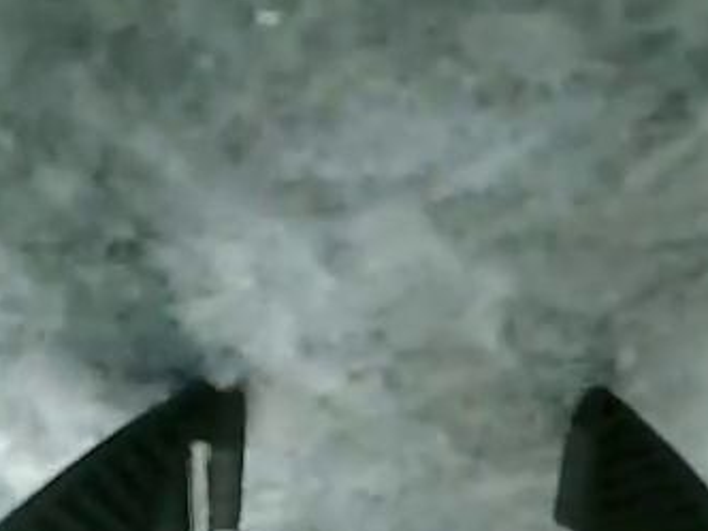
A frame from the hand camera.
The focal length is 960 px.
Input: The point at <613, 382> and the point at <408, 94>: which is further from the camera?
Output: point at <613, 382>
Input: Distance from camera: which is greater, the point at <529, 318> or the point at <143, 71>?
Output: point at <529, 318>
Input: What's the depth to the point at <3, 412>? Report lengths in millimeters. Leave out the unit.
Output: 105
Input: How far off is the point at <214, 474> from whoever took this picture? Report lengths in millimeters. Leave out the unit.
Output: 106
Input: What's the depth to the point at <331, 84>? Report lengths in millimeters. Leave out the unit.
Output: 76
